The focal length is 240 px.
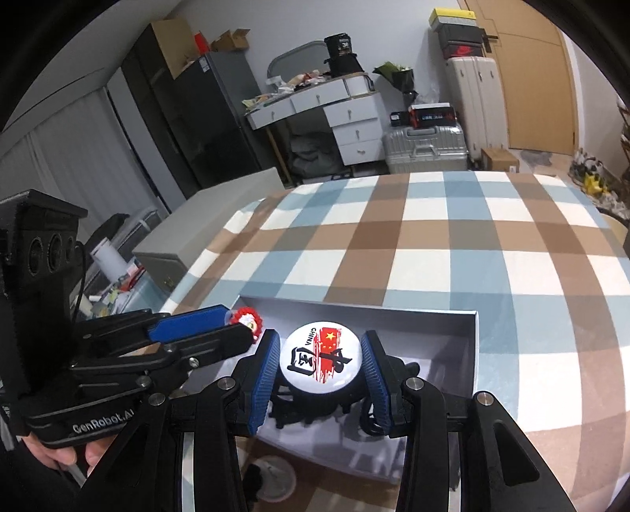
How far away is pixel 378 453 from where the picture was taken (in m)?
0.13

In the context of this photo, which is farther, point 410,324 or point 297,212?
point 297,212

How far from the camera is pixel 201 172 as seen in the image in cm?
213.8

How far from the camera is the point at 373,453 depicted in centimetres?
12.8

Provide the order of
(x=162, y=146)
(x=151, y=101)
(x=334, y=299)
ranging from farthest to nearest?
(x=162, y=146) > (x=151, y=101) > (x=334, y=299)

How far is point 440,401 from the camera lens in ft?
0.21

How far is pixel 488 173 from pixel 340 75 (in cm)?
140.5

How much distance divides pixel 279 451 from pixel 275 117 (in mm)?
1865

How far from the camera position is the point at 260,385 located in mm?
81

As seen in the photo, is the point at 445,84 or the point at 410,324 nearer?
the point at 410,324

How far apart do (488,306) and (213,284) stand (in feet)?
1.19

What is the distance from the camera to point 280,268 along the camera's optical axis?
0.32 meters

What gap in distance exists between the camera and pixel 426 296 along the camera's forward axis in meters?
0.21

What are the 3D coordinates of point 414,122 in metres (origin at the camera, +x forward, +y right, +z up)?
(1.049, 0.494, 0.806)

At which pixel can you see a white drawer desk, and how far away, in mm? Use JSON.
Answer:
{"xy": [346, 114], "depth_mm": 1331}

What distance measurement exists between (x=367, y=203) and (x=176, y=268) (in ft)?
1.31

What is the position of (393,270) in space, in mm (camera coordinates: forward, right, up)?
(251, 77, 3)

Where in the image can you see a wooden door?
[531, 79]

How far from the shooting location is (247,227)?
46.5 centimetres

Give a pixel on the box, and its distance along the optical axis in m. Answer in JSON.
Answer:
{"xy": [468, 355], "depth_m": 0.117}
